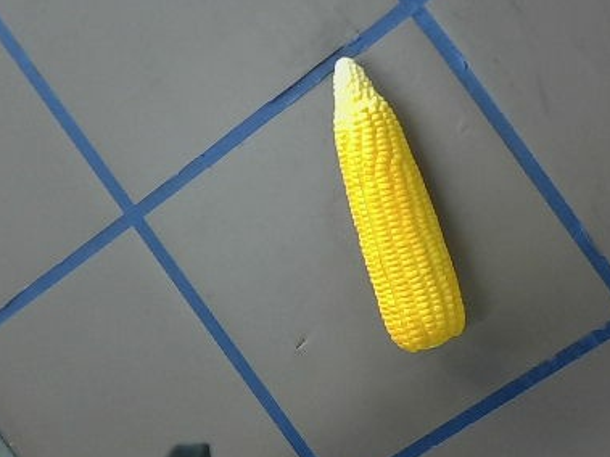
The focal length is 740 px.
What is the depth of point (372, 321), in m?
0.498
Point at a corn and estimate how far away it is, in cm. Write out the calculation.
Pixel: (409, 263)
Endpoints: (345, 59), (434, 346)
Apparent span = √((434 - 345)² + (346 - 59)²) = 300 px
Real span ≈ 18.3 cm
Depth = focal length · real span / apparent span = 740 · 18.3 / 300 = 45.1 cm
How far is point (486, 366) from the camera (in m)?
0.489
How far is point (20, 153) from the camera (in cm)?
52.3
